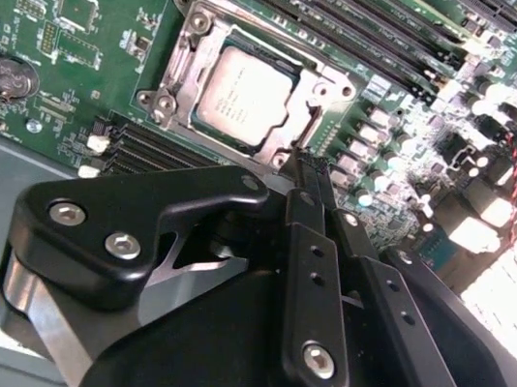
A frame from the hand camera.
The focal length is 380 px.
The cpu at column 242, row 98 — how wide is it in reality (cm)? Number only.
4.4
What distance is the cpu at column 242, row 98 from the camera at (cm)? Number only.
20.0
